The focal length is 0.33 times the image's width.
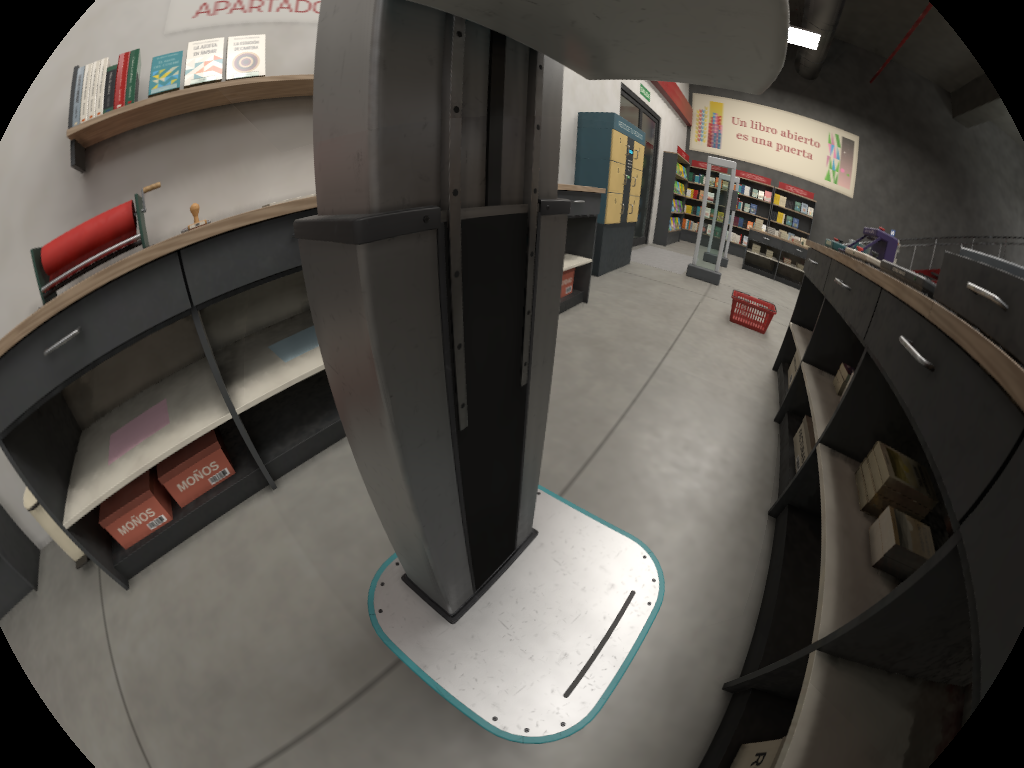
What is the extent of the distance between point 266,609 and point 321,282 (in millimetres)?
978

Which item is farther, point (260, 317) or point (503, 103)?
point (260, 317)

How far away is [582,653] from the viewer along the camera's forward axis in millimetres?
453

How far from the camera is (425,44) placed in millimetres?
134

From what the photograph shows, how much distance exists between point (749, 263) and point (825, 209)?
280.6 cm

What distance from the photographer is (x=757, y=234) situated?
4.38 m

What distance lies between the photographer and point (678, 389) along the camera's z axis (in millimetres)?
1608

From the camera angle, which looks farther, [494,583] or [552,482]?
[552,482]

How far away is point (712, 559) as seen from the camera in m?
0.83

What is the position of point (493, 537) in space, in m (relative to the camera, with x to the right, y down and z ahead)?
(-0.029, 0.241, 0.498)

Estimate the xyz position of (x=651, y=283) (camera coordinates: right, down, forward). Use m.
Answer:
(1.446, -1.042, 3.236)

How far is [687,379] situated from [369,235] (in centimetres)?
184.2

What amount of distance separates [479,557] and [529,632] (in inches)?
7.26

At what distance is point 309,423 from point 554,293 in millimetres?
1189

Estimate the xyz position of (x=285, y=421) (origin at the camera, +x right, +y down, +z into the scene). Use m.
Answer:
(-0.917, 0.152, 1.168)

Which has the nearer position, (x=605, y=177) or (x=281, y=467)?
(x=281, y=467)

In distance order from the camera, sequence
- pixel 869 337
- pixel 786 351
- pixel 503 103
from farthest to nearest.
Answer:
pixel 786 351 > pixel 869 337 > pixel 503 103

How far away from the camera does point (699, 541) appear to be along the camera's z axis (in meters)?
0.89

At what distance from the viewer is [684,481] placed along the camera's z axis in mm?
1106

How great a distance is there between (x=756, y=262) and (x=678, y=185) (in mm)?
2129

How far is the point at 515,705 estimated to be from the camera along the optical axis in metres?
0.37

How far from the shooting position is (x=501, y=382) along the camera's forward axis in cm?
34.9

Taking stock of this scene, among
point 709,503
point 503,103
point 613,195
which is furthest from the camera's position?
point 613,195
